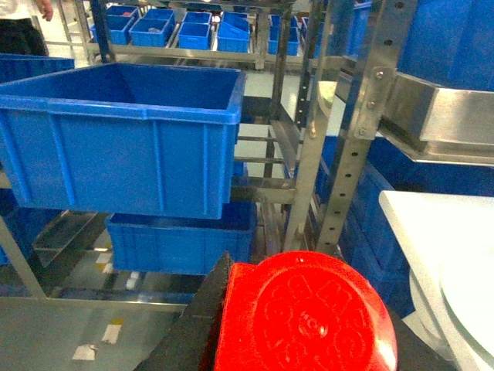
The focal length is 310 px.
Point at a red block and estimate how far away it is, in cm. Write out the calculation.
Location: (305, 317)
Opposite edges: (224, 311), (387, 311)
Size in pixels = 387 − 224 = 163 px
Real size ≈ 3.6 cm
Distance = focal length × real size ÷ size in pixels = 310 × 3.6 ÷ 163 = 6.8 cm
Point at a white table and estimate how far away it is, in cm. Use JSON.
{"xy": [440, 233], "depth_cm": 44.3}
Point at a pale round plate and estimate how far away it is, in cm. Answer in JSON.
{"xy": [467, 294], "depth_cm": 35.3}
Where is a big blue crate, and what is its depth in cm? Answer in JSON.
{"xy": [127, 135], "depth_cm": 40.2}
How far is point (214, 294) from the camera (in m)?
0.074
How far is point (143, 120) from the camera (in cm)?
39.1
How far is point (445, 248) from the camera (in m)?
0.418
